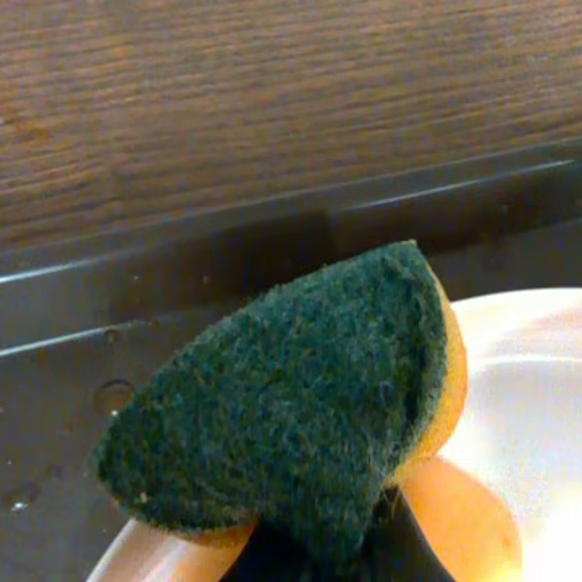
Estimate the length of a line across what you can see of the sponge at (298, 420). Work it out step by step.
Actual size ≈ 5.2 cm
Endpoints: (189, 536), (434, 279)
Size in the image = √((434 - 189)² + (536 - 279)²) = 355 px
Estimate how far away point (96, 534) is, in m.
0.099
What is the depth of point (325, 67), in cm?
12.0
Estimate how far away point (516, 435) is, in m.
0.103
